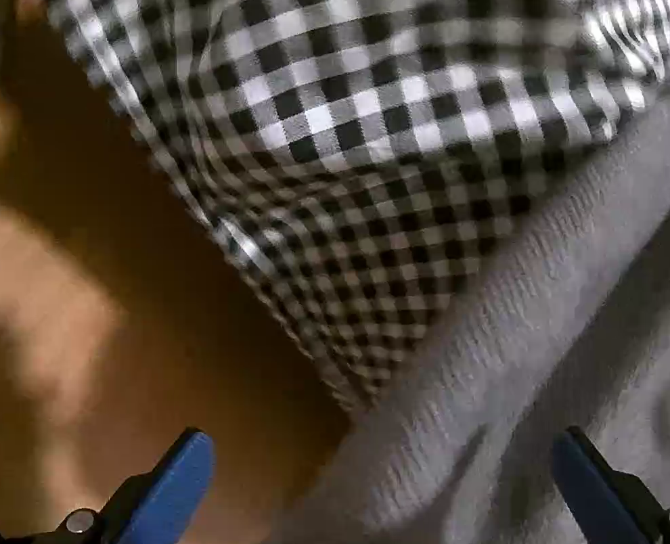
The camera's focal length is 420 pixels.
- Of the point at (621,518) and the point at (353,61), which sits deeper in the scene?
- The point at (353,61).
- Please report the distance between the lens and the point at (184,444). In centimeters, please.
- 9.2 centimetres.
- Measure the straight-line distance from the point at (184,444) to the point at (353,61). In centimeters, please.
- 10.3 centimetres.
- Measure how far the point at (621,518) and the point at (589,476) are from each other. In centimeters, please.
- 1.6 centimetres.
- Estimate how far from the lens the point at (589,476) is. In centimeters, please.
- 7.5 centimetres.
